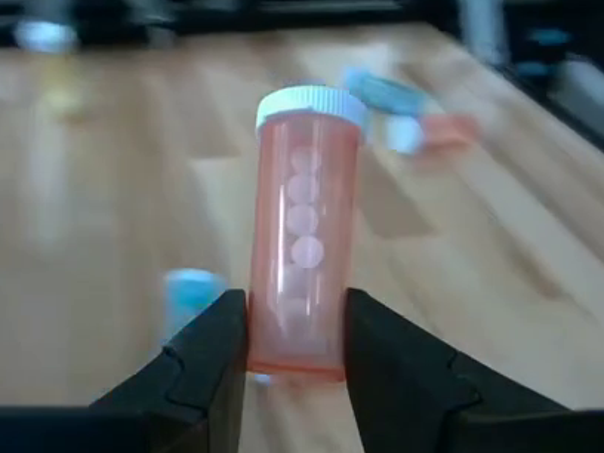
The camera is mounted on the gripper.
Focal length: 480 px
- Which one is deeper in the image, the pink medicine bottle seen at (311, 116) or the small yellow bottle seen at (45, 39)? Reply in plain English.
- The small yellow bottle is farther.
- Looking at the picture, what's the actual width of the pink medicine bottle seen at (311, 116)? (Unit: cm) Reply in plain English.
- That'd be about 2.2 cm.
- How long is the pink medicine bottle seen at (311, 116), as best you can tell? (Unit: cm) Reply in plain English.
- I make the pink medicine bottle seen at (311, 116) about 6.1 cm.
